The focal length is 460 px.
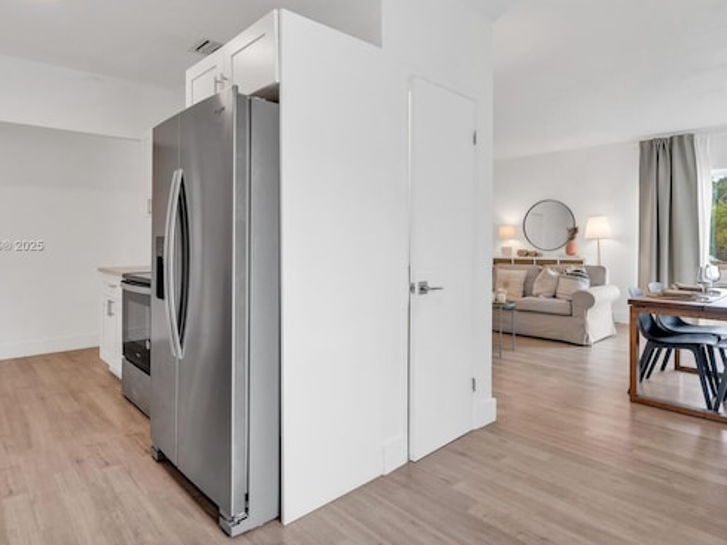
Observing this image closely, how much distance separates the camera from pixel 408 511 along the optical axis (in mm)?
2084

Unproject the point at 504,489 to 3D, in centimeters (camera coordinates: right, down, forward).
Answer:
(66, 103, 230)

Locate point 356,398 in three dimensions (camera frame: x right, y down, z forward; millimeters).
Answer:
(-44, 596, 2216)

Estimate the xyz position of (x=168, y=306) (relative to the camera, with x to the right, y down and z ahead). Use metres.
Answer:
(-0.96, 0.17, 2.18)

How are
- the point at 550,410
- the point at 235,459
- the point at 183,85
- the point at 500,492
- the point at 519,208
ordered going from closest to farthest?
the point at 235,459
the point at 500,492
the point at 550,410
the point at 183,85
the point at 519,208

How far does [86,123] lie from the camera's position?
3779 mm

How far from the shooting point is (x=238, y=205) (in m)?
1.80

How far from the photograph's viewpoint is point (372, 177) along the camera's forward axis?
88.5 inches

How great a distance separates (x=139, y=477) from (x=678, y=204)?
7083 mm

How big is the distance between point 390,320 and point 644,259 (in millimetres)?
5871

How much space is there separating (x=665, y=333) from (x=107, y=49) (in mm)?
4940

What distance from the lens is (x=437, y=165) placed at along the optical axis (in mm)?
2599

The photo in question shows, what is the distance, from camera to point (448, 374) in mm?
2752

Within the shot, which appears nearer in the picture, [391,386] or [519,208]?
[391,386]

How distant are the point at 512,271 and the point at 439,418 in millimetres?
4058

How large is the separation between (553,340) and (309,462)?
14.4ft

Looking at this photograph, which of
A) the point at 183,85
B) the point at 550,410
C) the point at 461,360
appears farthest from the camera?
the point at 183,85

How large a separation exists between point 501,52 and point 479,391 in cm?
259

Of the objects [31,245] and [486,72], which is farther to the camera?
[31,245]

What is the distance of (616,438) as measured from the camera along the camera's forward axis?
294 centimetres

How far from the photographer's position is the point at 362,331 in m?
2.23

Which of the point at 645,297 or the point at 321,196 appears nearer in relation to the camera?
the point at 321,196

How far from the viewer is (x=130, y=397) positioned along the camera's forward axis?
10.6 ft
